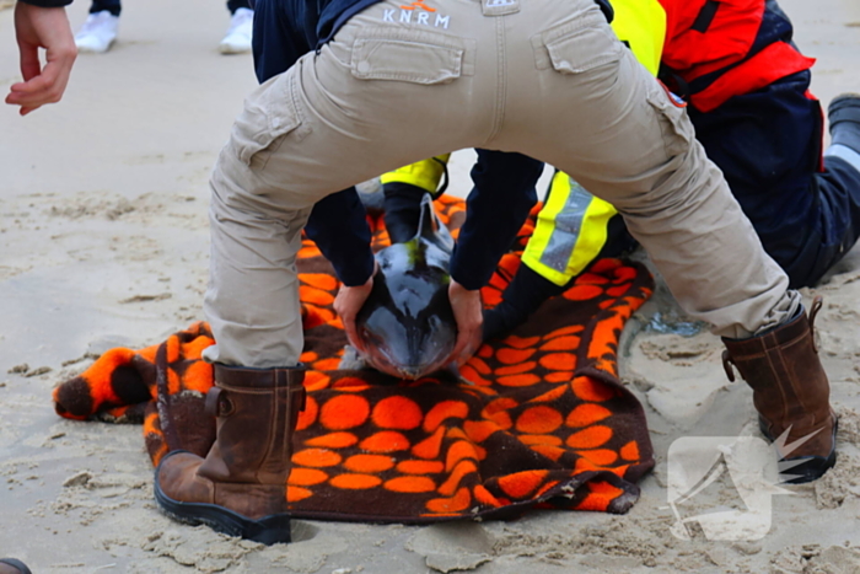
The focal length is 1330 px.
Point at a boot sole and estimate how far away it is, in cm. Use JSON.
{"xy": [225, 519], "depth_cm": 228.1}
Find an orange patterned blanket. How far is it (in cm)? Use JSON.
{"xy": [428, 423], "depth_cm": 269.3}
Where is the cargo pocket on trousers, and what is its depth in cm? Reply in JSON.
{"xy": [406, 60], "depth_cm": 200.4}
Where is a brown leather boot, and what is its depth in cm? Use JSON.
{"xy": [789, 393], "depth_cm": 237.1}
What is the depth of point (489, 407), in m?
2.769
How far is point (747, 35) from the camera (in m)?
2.892
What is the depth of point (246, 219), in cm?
217.8
